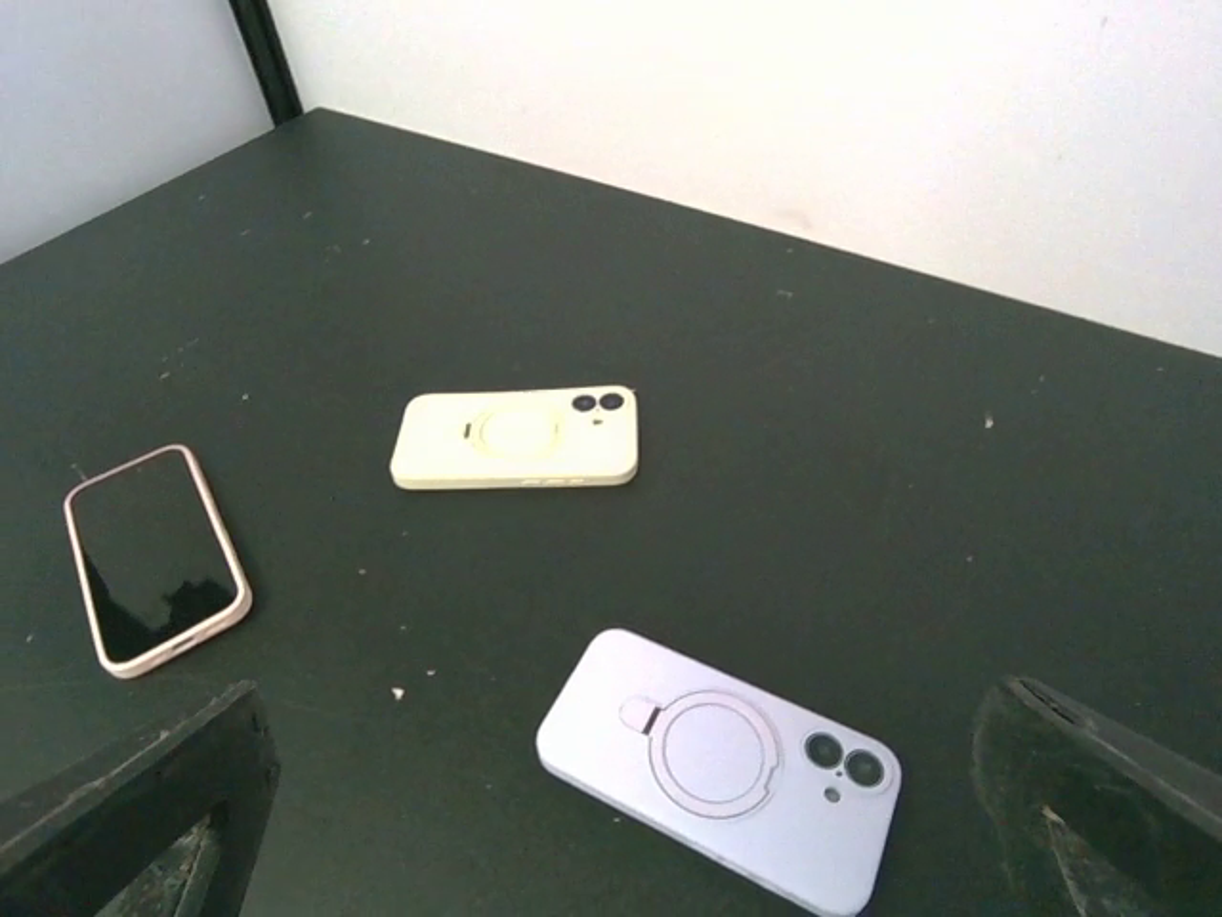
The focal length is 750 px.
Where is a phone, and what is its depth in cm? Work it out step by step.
Position in the image: (757, 782)
Edge pixels: (567, 682), (882, 846)
Apparent size = sqrt((882 - 567)**2 + (846 - 682)**2) = 355 px
True size ~ 15.0 cm
Depth = focal length * true size / apparent size = 750 * 15.0 / 355 = 31.7 cm
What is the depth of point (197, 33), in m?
0.786
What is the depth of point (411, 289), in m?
0.600
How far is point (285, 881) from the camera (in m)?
0.310
